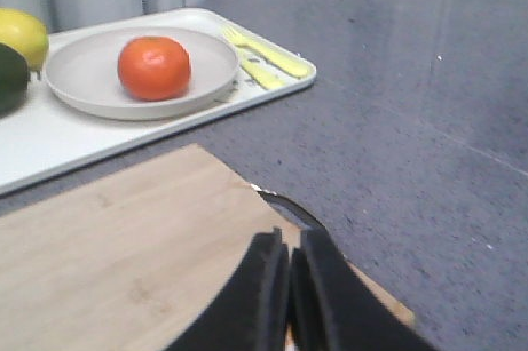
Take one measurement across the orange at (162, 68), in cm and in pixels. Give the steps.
Real size ≈ 6.8 cm
Edge pixels: (118, 68), (190, 68)
Apparent size = 190 - 118 = 72 px
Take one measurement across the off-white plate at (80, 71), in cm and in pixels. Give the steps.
Real size ≈ 19.3 cm
Edge pixels: (44, 73), (235, 73)
Apparent size = 235 - 44 = 191 px
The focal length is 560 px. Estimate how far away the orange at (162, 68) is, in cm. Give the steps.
Distance = focal length × real size / apparent size = 560 × 6.8 / 72 = 52.9 cm
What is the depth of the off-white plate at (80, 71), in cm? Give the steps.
Distance = focal length × real size / apparent size = 560 × 19.3 / 191 = 56.6 cm
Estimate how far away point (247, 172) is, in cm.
48.1
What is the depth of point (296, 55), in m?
0.71
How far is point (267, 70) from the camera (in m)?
0.65
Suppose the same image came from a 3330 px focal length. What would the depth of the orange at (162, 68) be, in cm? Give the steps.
Distance = focal length × real size / apparent size = 3330 × 6.8 / 72 = 314.5 cm
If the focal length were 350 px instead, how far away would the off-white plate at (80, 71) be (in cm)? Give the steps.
Distance = focal length × real size / apparent size = 350 × 19.3 / 191 = 35.4 cm
